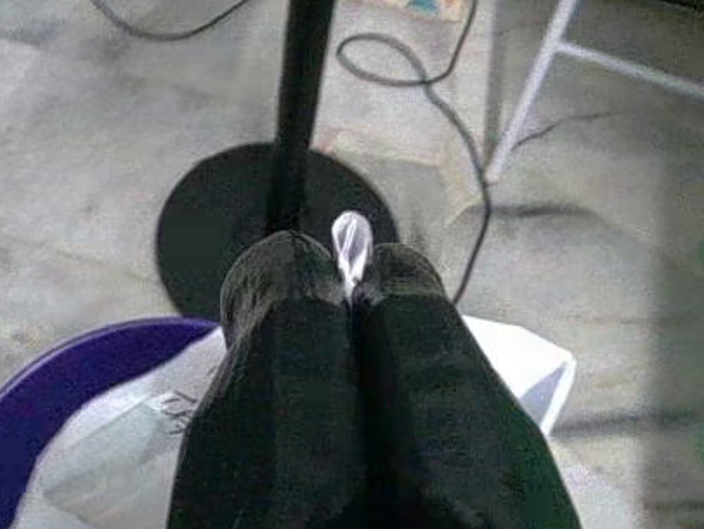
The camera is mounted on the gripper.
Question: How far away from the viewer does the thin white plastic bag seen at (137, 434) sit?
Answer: 108 mm

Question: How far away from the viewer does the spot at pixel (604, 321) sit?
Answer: 873 mm

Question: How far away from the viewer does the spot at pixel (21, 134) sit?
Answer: 848 mm

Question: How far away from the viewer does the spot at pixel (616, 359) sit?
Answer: 854 mm

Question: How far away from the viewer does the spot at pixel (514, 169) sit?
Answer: 952 mm

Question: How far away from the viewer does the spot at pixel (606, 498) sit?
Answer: 770 mm

